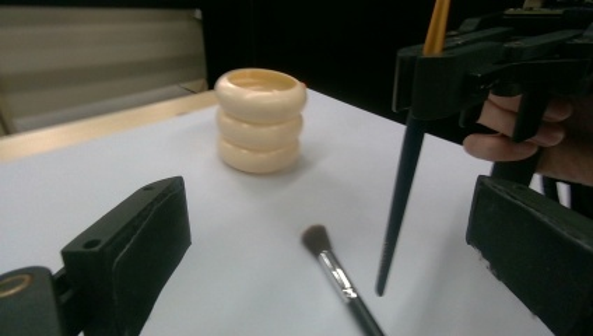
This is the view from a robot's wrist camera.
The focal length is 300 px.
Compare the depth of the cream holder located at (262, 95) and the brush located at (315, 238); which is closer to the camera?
brush
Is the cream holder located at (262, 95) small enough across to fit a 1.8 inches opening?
No.
